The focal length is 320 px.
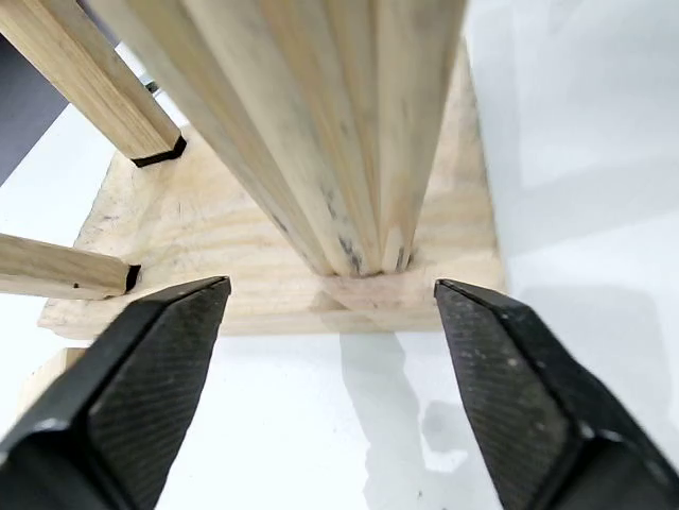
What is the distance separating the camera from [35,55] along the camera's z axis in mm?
149

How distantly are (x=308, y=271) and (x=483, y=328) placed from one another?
79 mm

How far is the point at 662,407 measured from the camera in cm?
9.9

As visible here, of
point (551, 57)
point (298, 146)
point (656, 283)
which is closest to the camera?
point (298, 146)

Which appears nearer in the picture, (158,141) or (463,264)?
(463,264)

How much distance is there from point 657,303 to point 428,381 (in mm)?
83

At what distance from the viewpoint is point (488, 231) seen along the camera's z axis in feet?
0.395

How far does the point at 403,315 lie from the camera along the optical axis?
0.121 m

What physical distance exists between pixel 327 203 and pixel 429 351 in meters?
0.078

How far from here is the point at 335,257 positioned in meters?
0.112

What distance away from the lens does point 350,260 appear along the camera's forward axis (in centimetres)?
11.4

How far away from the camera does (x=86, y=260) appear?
0.485 ft

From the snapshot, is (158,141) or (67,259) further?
(158,141)

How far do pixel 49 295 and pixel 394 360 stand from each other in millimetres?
158

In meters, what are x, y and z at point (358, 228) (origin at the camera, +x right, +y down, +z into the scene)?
(0.005, -0.013, 0.095)

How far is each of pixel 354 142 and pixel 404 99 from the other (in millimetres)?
13

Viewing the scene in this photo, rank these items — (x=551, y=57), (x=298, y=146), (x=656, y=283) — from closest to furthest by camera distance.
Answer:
(x=298, y=146)
(x=656, y=283)
(x=551, y=57)

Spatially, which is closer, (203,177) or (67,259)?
(67,259)

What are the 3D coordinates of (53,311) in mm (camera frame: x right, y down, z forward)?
(-151, 21, 169)

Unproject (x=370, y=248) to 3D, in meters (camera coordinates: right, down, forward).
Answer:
(0.010, -0.008, 0.106)

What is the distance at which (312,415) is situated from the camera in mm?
133

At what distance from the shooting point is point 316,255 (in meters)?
0.112

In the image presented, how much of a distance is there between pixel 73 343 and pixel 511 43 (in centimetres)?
30.5
